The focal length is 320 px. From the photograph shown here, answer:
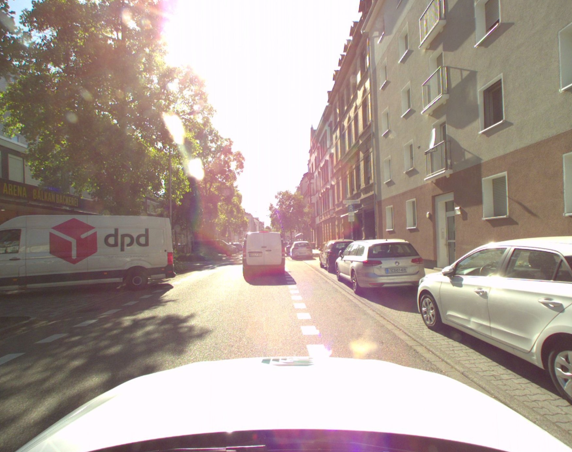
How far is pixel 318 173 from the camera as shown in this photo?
152ft

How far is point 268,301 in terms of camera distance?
25.5ft

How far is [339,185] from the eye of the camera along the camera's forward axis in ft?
105

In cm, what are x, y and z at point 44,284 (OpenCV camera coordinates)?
(-737, 178, 959)

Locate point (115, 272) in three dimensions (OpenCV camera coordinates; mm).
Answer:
(-5666, 1524, 10438)

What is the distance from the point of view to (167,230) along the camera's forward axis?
1138cm

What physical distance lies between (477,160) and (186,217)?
24210 mm

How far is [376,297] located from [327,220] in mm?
31797

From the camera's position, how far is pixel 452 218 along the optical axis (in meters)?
13.3

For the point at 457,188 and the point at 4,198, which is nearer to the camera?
the point at 457,188

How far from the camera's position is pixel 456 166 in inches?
464

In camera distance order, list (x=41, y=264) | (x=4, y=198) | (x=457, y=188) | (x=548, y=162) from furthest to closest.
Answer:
1. (x=4, y=198)
2. (x=457, y=188)
3. (x=41, y=264)
4. (x=548, y=162)

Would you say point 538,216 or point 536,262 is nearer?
point 536,262

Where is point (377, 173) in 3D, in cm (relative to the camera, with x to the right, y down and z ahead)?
(580, -330, 2044)

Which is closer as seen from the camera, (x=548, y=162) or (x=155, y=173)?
(x=548, y=162)

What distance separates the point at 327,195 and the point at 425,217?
84.1 feet

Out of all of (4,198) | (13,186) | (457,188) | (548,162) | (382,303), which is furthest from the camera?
(4,198)

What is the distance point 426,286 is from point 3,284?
11.3 metres

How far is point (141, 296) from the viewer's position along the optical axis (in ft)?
29.9

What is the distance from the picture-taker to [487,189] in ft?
34.0

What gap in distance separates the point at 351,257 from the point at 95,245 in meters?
8.20

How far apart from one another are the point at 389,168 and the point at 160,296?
49.6 ft

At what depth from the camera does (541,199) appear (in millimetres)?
8124
